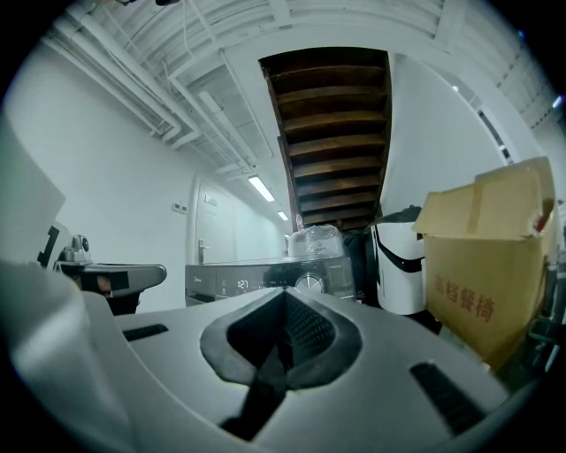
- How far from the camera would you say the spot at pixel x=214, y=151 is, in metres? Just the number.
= 1.879
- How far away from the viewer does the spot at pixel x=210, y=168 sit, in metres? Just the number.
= 2.016
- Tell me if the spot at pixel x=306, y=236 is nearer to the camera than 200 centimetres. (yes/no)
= yes
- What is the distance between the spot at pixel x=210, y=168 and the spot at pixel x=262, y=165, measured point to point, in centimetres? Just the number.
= 96.0
